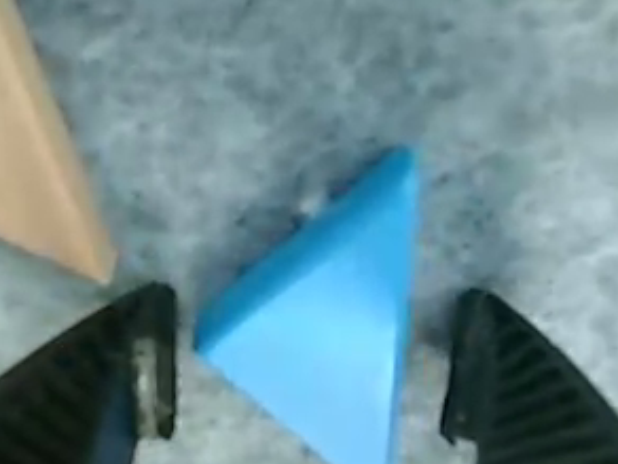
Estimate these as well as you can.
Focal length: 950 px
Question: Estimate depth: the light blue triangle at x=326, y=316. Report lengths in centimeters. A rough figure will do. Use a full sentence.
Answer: In camera coordinates, the light blue triangle at x=326, y=316 has a depth of 11 cm.

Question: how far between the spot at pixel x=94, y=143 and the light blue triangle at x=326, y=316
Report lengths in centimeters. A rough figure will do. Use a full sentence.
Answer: In the real scene, the spot at pixel x=94, y=143 and the light blue triangle at x=326, y=316 are separated by 3 cm, point to point.

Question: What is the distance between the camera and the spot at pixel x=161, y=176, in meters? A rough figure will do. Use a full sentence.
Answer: The depth of the spot at pixel x=161, y=176 is 0.11 m.

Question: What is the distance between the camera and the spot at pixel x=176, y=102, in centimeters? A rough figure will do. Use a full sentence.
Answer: From the viewpoint of this photo, the spot at pixel x=176, y=102 is 11 cm away.

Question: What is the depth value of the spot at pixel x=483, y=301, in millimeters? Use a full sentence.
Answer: From the lens, the spot at pixel x=483, y=301 is about 116 mm away.

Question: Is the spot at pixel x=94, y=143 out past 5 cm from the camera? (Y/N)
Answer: Y

